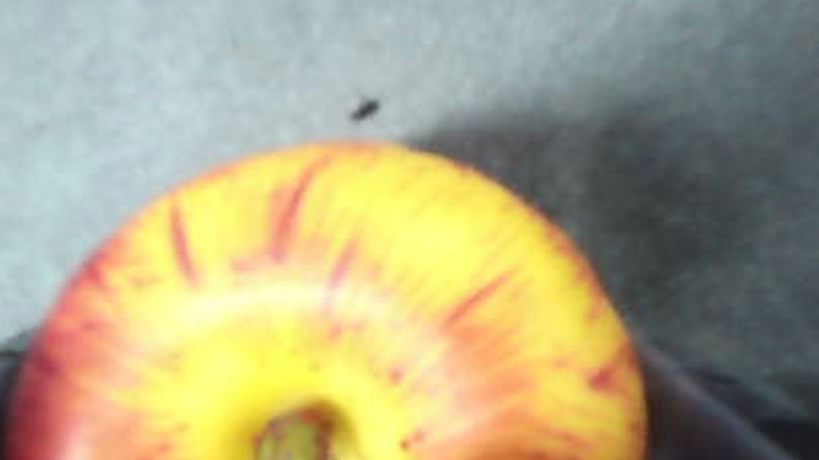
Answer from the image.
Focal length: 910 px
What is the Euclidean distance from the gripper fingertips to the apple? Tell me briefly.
Straight-line range from the fingertips to the apple: 0.051 m.
